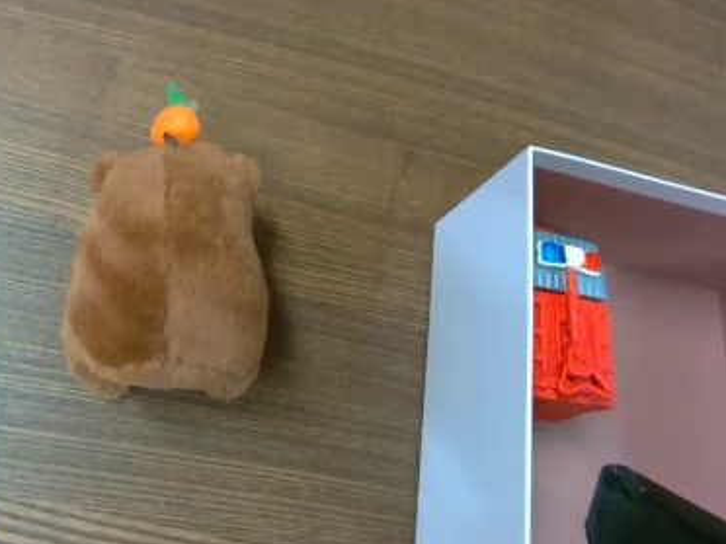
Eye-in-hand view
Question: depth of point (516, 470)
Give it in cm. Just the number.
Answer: 23.5

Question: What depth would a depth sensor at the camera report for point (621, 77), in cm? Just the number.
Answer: 44.0

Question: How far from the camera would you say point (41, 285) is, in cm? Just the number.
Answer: 27.7

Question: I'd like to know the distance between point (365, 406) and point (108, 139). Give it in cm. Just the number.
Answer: 18.6

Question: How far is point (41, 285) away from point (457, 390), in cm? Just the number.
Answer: 19.5

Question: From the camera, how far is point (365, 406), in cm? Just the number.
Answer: 31.2

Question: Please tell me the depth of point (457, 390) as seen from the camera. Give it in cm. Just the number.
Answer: 28.9

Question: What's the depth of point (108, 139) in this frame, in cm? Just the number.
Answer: 30.9

